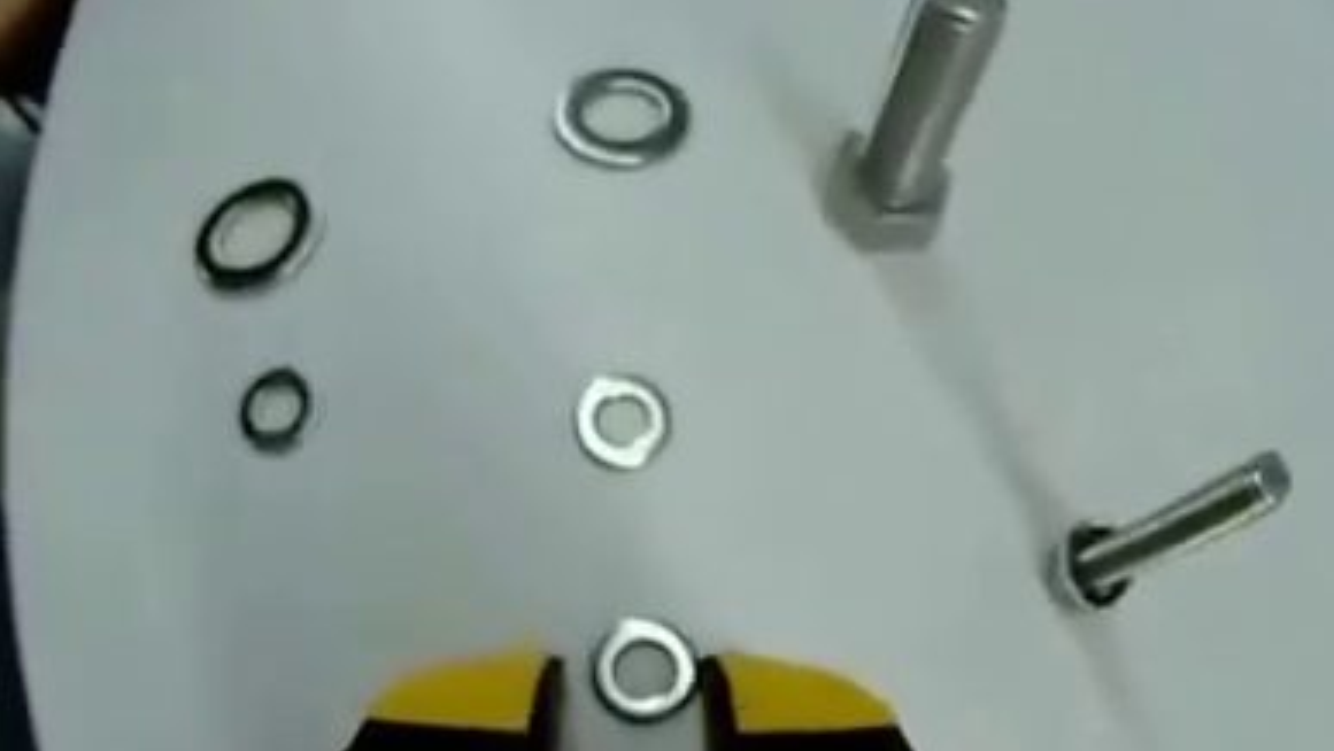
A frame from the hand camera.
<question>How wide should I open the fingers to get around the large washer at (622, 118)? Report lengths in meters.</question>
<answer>0.035m</answer>
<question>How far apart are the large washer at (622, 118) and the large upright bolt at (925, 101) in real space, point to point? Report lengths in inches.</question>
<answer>3.3in</answer>
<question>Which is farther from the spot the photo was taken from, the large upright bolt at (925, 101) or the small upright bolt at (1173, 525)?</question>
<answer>the large upright bolt</answer>
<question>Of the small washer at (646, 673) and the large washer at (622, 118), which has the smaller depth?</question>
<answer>the small washer</answer>
